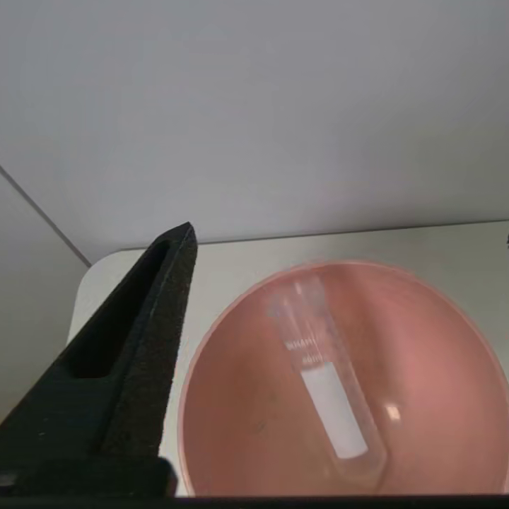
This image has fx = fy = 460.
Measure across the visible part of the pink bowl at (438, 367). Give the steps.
Real size ≈ 14.5 cm
Edges: (187, 380), (504, 376)
Size in pixels = √((504 - 187)² + (380 - 376)²) = 317 px
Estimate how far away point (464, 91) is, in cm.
22.8
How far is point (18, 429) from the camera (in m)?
0.063
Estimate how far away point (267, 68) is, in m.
0.206
